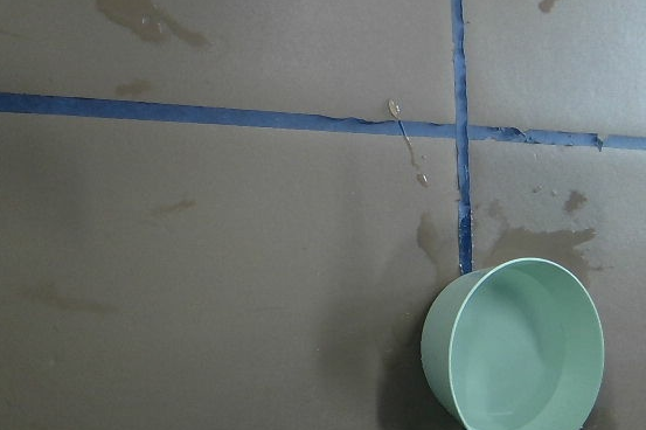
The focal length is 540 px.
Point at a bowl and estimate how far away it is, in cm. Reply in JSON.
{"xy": [442, 344], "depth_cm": 31.8}
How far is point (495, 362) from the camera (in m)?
0.36
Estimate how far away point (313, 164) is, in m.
0.33
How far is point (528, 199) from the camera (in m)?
0.39
